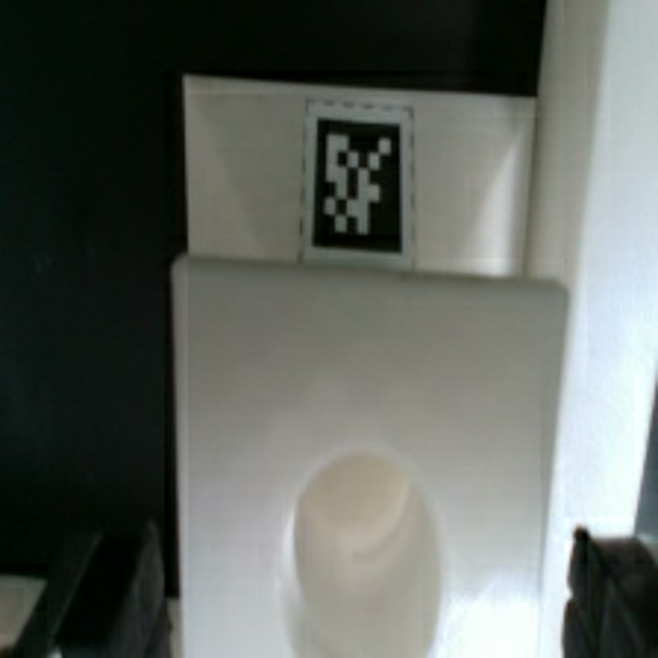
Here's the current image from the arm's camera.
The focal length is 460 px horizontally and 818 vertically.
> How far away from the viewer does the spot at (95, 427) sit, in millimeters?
135 mm
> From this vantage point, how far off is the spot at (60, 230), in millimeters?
127 mm
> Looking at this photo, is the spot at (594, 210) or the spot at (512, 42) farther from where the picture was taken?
the spot at (512, 42)
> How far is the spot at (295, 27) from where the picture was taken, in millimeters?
120 mm
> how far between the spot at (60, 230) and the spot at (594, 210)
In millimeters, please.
132 mm
